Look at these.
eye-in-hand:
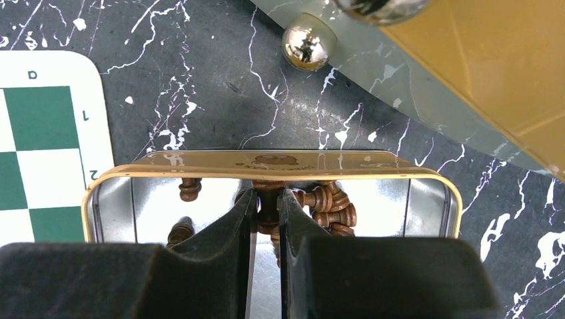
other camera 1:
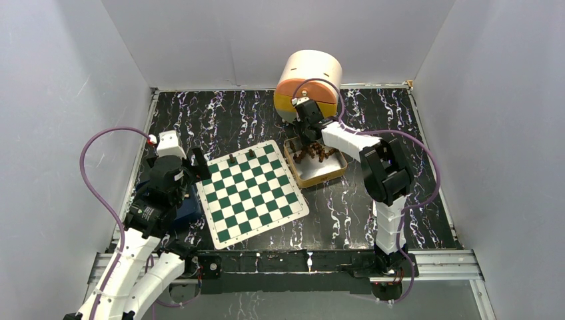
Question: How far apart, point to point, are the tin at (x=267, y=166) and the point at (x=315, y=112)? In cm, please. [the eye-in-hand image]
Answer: 6 centimetres

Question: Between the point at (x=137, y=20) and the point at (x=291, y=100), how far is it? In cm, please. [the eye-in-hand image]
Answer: It's about 10 centimetres.

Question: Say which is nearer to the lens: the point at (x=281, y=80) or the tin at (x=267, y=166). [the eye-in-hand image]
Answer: The closer one is the tin at (x=267, y=166).

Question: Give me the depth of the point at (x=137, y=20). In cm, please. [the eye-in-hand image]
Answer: Close to 17 centimetres.

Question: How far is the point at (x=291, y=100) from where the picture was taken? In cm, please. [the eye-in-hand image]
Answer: Estimated at 18 centimetres.

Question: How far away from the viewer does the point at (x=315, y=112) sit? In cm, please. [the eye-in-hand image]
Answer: Depth: 19 centimetres.

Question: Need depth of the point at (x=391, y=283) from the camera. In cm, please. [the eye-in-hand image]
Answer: Around 3 centimetres.

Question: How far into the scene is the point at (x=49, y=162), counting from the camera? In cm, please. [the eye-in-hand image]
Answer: I'd say 18 centimetres.

